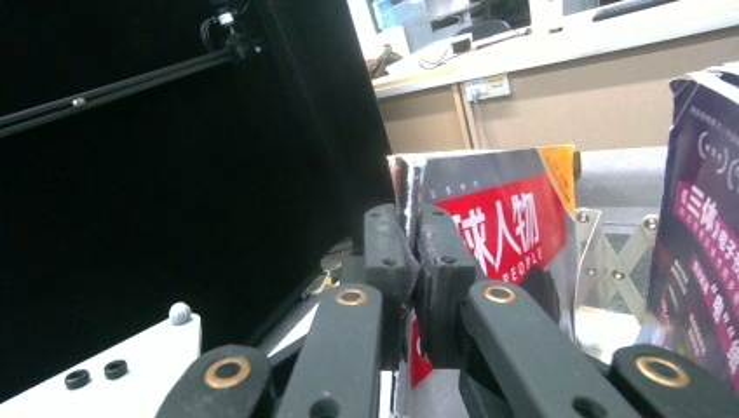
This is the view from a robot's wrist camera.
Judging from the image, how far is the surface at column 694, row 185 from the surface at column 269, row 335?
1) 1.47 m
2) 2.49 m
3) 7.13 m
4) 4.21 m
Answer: 1) 1.47 m
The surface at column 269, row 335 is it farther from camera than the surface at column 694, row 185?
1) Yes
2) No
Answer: 1) Yes
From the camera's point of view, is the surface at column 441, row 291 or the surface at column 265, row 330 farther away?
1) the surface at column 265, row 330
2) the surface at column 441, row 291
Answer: 1) the surface at column 265, row 330
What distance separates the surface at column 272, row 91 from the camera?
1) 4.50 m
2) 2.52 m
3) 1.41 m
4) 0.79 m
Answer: 3) 1.41 m
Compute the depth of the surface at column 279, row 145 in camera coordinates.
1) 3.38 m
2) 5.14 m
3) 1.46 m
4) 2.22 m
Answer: 3) 1.46 m
